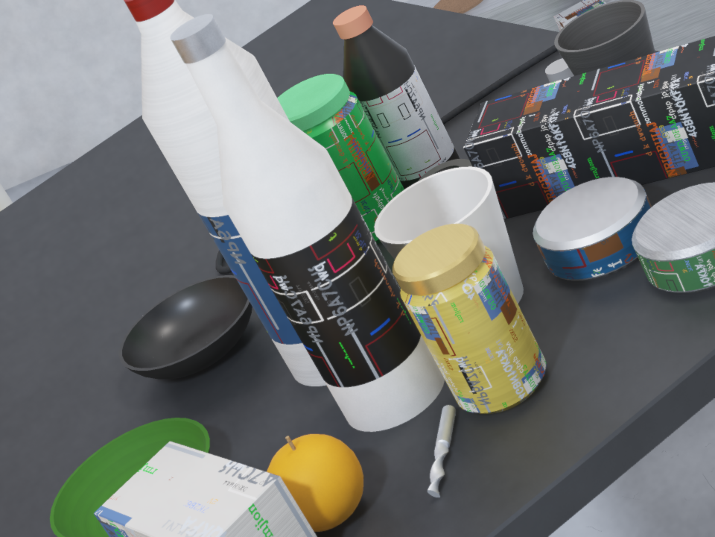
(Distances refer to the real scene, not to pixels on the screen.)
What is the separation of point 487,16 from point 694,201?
1297 millimetres

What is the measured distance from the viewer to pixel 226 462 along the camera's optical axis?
103.7cm

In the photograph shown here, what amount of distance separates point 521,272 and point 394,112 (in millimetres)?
213

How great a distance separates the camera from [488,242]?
3.775ft

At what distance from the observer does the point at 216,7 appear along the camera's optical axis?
422.9cm

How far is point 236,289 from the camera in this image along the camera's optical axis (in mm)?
1355

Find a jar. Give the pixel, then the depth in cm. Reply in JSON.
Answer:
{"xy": [469, 318], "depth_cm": 104.5}

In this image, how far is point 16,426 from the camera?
138.2cm

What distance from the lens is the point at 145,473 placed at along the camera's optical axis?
42.13 inches

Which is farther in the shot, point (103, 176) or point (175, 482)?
point (103, 176)

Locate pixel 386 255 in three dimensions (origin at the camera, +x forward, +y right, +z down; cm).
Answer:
(133.7, 2.4, -1.0)

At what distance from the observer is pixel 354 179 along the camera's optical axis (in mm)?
1327

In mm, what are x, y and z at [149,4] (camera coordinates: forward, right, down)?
(1097, -137, -173)

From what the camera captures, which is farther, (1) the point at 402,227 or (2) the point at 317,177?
(1) the point at 402,227

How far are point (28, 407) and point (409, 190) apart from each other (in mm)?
408

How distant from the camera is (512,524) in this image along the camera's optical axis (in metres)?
0.993

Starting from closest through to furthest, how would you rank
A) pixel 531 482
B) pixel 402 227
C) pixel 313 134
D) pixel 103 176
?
pixel 531 482 < pixel 402 227 < pixel 313 134 < pixel 103 176

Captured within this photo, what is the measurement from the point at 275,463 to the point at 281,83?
0.780 metres

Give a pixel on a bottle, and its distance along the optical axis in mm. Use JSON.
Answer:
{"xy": [311, 245], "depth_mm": 1061}
